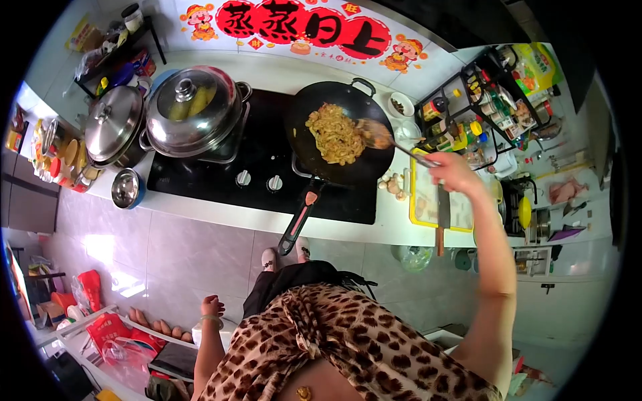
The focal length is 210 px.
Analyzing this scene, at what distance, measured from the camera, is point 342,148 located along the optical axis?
1.895 ft

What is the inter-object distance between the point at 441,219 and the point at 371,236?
1.070ft

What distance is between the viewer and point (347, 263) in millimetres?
1496

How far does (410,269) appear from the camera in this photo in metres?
0.753

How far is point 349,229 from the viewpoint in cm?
62.1

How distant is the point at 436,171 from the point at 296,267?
0.396 meters

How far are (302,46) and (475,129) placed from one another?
2.272 ft

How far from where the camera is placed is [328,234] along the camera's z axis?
0.618 m

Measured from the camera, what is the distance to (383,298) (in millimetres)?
1583

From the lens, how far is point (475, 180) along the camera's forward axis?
0.265m

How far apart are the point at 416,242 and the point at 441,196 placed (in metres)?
0.211

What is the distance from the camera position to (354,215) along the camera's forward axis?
629mm

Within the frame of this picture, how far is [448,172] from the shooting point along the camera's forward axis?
0.330m

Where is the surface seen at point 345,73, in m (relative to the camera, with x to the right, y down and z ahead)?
(0.127, -0.484, 0.672)

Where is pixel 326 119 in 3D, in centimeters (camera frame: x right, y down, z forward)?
(4.0, -23.1, 56.7)

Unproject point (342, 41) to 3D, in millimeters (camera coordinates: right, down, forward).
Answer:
(97, -514, 516)

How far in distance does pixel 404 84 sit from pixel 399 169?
13.98 inches

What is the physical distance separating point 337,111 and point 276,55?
1.115 feet
